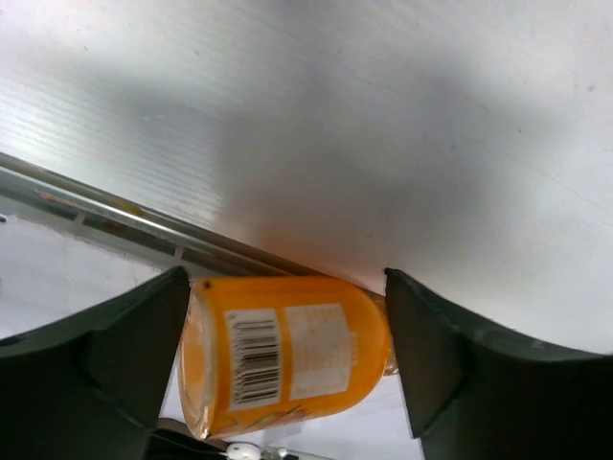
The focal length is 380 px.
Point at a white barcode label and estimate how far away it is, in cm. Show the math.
Position in the image: (256, 358)
Edges: (251, 309), (257, 407)
Apparent size = √((257 - 251)² + (407 - 309)²) = 98 px
Actual size ≈ 3.5 cm
Depth = focal length · actual size / apparent size = 380 · 3.5 / 98 = 13.6 cm
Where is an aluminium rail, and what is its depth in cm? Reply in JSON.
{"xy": [96, 206], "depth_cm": 16.9}
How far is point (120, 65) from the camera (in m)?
0.11
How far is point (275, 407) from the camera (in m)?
0.14
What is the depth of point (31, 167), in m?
0.15
